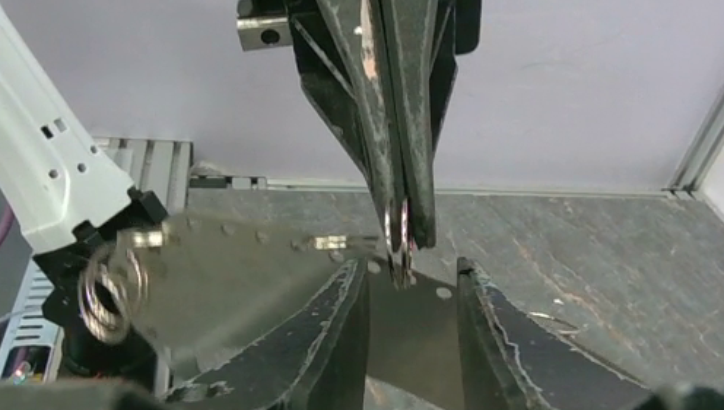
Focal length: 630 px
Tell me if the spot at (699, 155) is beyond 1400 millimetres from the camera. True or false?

False.

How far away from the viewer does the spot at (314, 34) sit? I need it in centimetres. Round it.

19 centimetres.

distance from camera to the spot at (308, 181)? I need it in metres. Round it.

0.80 metres.

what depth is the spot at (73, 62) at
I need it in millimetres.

701 millimetres.

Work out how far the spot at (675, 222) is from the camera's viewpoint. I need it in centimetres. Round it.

81 centimetres.

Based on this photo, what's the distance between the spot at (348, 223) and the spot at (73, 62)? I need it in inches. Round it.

13 inches.

